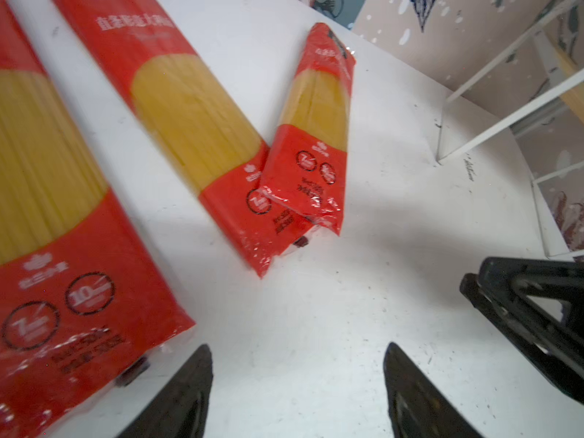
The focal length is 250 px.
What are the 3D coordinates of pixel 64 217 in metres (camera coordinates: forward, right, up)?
(0.143, -0.129, 0.001)

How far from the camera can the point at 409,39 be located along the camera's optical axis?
1.631 feet

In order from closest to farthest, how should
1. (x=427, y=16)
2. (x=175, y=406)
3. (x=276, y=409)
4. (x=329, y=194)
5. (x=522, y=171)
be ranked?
(x=175, y=406) → (x=276, y=409) → (x=329, y=194) → (x=427, y=16) → (x=522, y=171)

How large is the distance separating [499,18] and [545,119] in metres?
0.322

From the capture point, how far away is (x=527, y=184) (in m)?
0.548

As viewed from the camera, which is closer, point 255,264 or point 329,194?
point 255,264

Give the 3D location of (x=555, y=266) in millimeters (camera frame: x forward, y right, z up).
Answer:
(113, 123, -21)

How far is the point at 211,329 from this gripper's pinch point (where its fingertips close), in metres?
0.102

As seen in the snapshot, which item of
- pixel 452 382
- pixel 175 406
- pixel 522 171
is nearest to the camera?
pixel 175 406

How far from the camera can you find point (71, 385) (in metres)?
0.128

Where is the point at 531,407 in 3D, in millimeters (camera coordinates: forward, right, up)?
(288, 282, -207)

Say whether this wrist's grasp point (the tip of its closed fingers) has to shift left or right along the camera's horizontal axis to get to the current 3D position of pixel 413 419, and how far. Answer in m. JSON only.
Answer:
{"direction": "right", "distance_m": 0.035}

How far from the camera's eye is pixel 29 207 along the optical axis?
0.137m

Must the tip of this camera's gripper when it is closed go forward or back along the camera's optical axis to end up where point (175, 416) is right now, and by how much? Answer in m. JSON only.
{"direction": "back", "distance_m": 0.026}

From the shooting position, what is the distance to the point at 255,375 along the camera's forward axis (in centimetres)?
17.8

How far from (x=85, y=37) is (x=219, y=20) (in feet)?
0.517

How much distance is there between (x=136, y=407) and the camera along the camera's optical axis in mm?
146

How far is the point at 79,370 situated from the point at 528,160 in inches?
36.75

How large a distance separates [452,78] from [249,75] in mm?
539

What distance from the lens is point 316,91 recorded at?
27.2 centimetres

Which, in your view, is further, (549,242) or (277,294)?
(549,242)

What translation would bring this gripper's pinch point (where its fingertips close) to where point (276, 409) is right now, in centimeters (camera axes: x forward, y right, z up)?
(8.1, -1.2, -7.6)

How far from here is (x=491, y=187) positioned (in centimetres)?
45.9

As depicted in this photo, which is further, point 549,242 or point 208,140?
point 549,242

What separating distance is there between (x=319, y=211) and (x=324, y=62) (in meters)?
0.194

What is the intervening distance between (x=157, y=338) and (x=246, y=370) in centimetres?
6.5

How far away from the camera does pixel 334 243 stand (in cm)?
25.0
